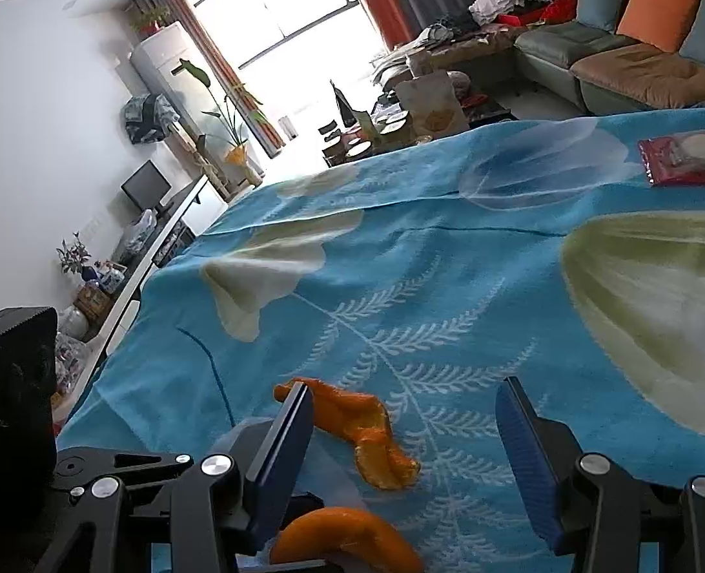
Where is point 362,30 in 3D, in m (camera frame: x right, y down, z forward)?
(0.022, -2.412, 3.189)

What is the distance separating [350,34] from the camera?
321.9 cm

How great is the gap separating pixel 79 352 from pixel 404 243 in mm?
1875

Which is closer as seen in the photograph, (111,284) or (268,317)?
(268,317)

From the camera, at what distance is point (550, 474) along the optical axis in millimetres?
68

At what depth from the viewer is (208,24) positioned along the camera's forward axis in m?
3.020

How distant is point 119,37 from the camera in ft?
8.385

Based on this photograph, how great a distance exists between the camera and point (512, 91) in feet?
6.197

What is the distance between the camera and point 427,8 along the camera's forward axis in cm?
266.6

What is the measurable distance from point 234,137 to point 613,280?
11.188 ft

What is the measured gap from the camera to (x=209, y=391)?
237mm

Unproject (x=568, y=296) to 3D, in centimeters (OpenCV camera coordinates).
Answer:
(9.1, 0.4, 15.0)

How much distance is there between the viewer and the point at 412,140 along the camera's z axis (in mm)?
956

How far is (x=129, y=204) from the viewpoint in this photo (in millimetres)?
2383

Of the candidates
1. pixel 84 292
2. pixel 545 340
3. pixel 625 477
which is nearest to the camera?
pixel 625 477

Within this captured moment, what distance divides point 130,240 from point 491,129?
2402 mm

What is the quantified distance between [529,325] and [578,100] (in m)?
1.613

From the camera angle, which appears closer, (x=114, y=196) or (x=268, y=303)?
(x=268, y=303)

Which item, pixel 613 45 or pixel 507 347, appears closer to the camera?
pixel 507 347

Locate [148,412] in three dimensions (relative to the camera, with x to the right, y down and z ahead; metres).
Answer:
(-0.152, 0.090, 0.252)

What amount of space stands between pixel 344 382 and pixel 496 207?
13.1 centimetres

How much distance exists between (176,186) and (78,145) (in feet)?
3.095

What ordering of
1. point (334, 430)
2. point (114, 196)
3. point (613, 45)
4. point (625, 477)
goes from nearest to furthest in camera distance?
point (625, 477), point (334, 430), point (613, 45), point (114, 196)
